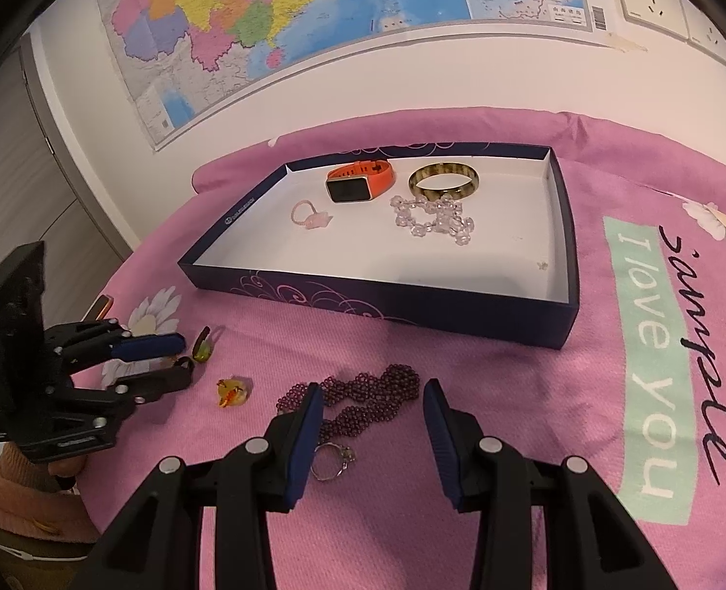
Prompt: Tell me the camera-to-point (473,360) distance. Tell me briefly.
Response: 130mm, roughly.

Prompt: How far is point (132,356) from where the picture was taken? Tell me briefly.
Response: About 167mm.

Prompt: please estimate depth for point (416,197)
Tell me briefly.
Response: About 234mm.

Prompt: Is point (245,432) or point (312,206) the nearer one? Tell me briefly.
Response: Should be point (245,432).

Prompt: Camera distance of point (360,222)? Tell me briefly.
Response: Maybe 238mm.

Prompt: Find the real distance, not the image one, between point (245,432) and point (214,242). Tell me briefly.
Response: Approximately 200mm.

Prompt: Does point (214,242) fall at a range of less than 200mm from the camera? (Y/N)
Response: N

